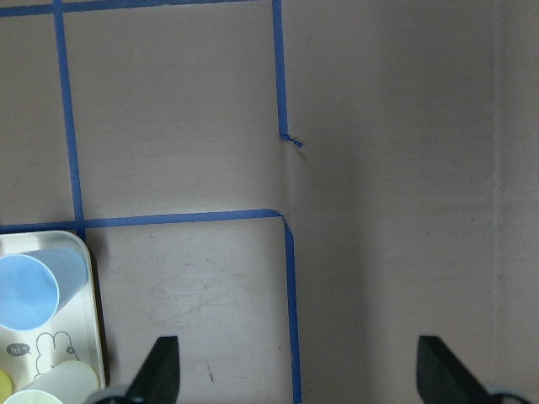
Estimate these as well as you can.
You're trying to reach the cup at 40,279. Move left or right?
Left
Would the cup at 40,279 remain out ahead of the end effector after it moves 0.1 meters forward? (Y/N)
Y
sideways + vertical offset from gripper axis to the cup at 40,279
Left by 0.280 meters, down by 0.062 meters
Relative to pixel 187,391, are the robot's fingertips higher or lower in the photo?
Higher
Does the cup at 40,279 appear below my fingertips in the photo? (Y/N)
N
